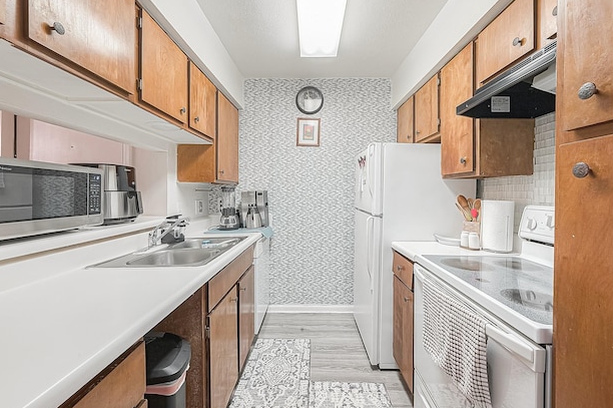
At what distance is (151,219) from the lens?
2.23 meters

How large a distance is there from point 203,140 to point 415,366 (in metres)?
2.02

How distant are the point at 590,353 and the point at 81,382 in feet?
3.28

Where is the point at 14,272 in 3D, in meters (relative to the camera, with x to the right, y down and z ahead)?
(-0.97, 0.23, 1.12)

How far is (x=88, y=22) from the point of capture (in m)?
1.12

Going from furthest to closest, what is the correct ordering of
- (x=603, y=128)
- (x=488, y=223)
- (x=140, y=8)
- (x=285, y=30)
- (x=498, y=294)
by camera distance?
(x=285, y=30), (x=488, y=223), (x=140, y=8), (x=498, y=294), (x=603, y=128)

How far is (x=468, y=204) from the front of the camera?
7.27 ft

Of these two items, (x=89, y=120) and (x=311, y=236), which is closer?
(x=89, y=120)

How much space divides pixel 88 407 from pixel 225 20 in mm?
2332

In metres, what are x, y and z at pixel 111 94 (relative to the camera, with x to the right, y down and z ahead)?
(-0.77, -0.43, 1.32)

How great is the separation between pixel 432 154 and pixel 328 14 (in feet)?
3.74

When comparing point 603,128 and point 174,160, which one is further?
point 174,160

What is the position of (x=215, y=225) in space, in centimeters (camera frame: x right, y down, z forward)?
(-91, 21, 336)

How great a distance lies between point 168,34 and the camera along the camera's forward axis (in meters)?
1.79

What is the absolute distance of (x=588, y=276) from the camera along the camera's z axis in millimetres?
693

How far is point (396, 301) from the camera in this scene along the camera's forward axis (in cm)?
214

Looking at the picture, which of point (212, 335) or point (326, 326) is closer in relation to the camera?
point (212, 335)

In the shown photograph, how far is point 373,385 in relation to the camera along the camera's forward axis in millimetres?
2112

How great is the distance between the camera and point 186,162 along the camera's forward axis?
265cm

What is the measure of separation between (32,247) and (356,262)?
7.86ft

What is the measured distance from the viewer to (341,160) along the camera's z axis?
3394 mm

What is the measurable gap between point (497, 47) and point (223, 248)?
1.82m

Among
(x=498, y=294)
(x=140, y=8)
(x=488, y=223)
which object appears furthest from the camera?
(x=488, y=223)
